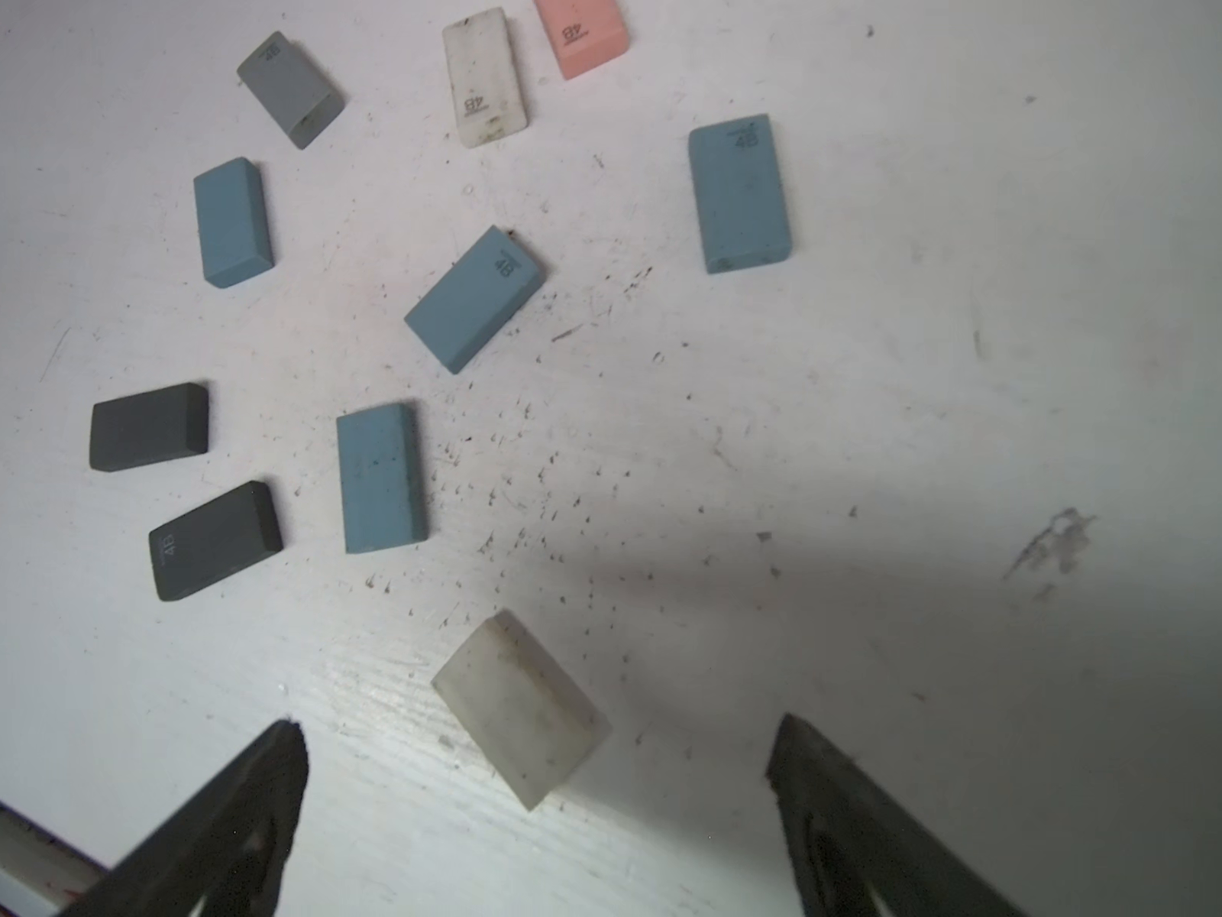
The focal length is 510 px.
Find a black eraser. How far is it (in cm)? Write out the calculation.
Pixel: (148, 428)
Edges: (90, 438), (207, 416)
Size in pixels = √((207 - 90)² + (438 - 416)²) = 119 px
Physical size ≈ 4.7 cm
Distance from the camera = focal length × physical size / size in pixels = 510 × 4.7 / 119 = 20.1 cm
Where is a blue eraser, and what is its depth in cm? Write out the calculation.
Pixel: (734, 154)
Edges: (725, 122), (751, 266)
Size in pixels = √((751 - 725)² + (266 - 122)²) = 146 px
Physical size ≈ 4.6 cm
Distance from the camera = focal length × physical size / size in pixels = 510 × 4.6 / 146 = 16.1 cm
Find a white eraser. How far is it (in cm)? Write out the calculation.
Pixel: (480, 49)
Edges: (451, 84), (515, 70)
Size in pixels = √((515 - 451)² + (84 - 70)²) = 66 px
Physical size ≈ 2.4 cm
Distance from the camera = focal length × physical size / size in pixels = 510 × 2.4 / 66 = 18.5 cm
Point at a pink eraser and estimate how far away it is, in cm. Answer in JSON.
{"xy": [591, 30], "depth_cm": 18.3}
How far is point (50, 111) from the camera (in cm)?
25.0
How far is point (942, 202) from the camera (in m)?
0.158
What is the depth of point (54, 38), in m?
0.259
